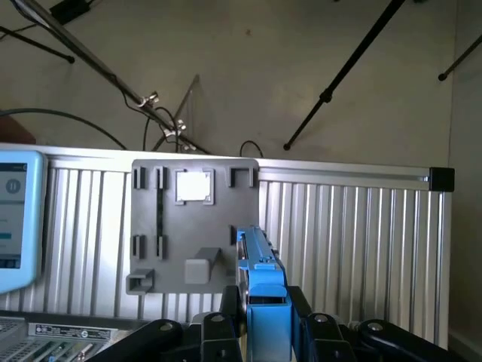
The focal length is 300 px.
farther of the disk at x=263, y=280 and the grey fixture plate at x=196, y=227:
grey fixture plate
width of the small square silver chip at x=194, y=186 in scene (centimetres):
5.4
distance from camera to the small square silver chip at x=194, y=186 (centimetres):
46.8
